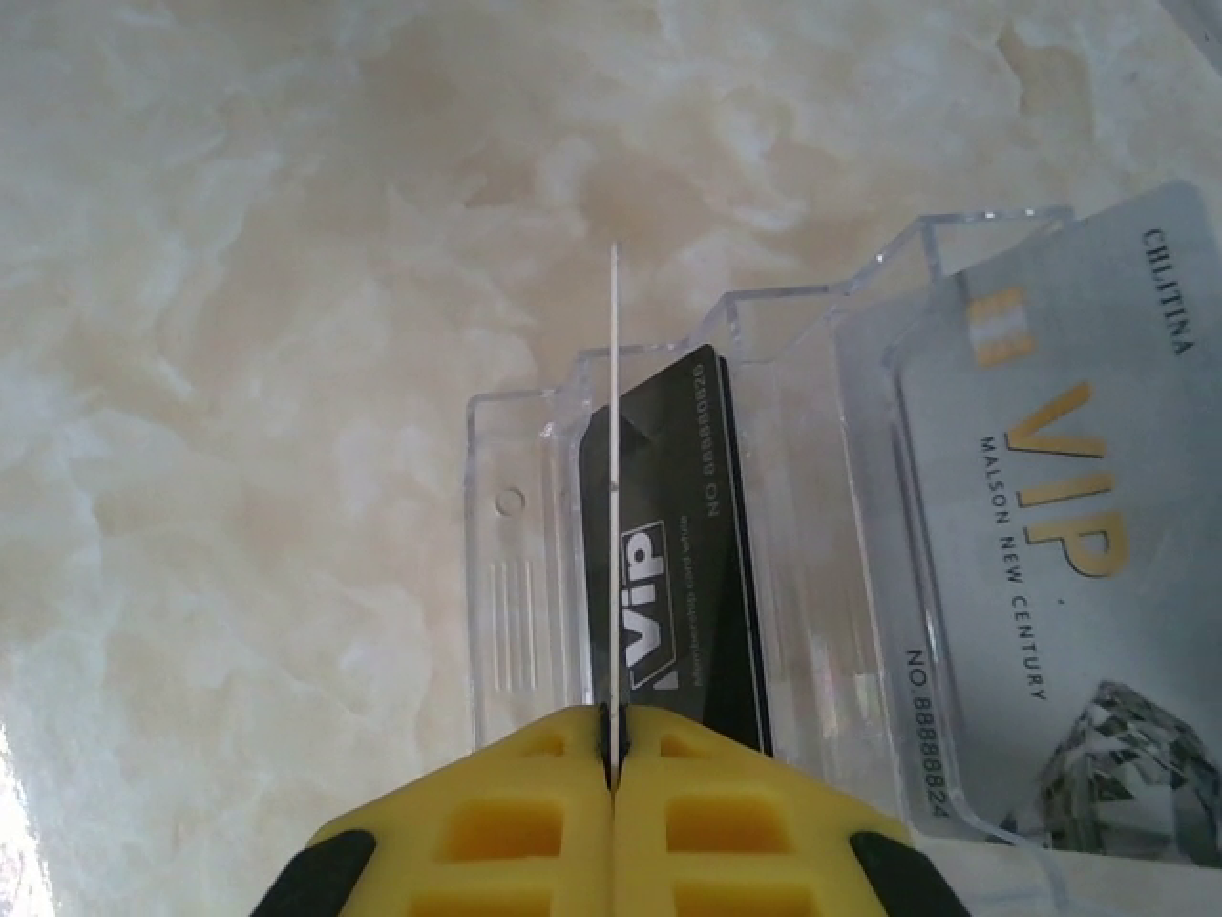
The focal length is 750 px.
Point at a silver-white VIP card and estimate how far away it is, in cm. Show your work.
Position in the image: (1054, 373)
Opposite edges: (1049, 237), (1049, 843)
Size in pixels = 843 − 237 = 606 px
Real size ≈ 8.4 cm
Depth = focal length × real size / size in pixels = 750 × 8.4 / 606 = 10.4 cm
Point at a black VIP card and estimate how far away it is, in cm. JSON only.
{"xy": [690, 629], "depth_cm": 12.8}
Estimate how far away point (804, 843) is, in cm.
6.2
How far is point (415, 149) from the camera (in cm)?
21.8
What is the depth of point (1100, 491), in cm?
10.1
